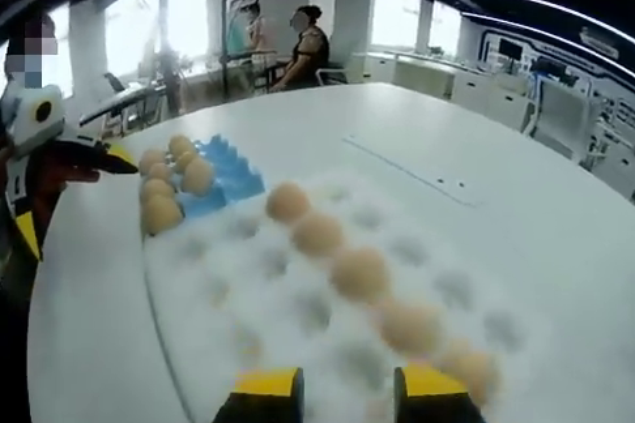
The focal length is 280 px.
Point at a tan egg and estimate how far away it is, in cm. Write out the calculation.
Pixel: (288, 204)
Endpoints: (273, 217), (301, 190)
Span in the image = √((301 - 273)² + (217 - 190)²) = 39 px
Real span ≈ 3.6 cm
Distance = focal length × real span / span in the image = 280 × 3.6 / 39 = 25.8 cm
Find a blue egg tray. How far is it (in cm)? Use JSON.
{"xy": [238, 182], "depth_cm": 30.4}
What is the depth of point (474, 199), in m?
0.36
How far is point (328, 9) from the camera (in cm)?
304.3
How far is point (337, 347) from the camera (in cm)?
15.8
